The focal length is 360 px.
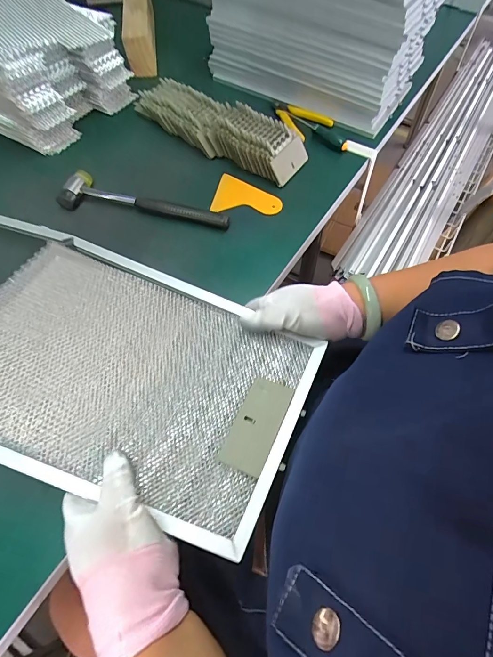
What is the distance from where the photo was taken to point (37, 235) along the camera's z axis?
0.475 meters

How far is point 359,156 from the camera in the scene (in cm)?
59.0

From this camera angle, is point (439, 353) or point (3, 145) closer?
point (439, 353)

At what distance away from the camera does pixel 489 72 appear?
996mm

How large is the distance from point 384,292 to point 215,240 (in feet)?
0.823

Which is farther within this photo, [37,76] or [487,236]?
[487,236]

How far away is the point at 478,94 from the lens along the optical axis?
93.9 centimetres

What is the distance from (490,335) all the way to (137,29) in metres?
0.751

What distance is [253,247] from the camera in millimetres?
515

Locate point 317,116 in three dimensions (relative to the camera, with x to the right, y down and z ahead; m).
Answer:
(0.127, -0.375, 0.623)

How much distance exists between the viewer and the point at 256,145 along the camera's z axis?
52.8 cm

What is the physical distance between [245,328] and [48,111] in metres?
0.458

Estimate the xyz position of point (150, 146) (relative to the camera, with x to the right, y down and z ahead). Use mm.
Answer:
(-150, -291, 588)

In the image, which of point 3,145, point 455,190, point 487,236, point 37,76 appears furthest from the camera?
point 487,236

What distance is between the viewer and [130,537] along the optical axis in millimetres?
261

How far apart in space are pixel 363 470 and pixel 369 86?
24.25 inches

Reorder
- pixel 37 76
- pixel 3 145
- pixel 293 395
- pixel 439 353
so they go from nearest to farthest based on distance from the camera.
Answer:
pixel 439 353, pixel 293 395, pixel 37 76, pixel 3 145

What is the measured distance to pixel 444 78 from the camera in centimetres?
117.8

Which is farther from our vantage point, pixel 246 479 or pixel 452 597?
pixel 246 479

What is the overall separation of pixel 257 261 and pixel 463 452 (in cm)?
39.8

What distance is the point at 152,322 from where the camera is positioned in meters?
0.409

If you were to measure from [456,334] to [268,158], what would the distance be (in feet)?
1.351

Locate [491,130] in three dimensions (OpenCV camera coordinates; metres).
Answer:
(0.666, -0.537, 0.916)
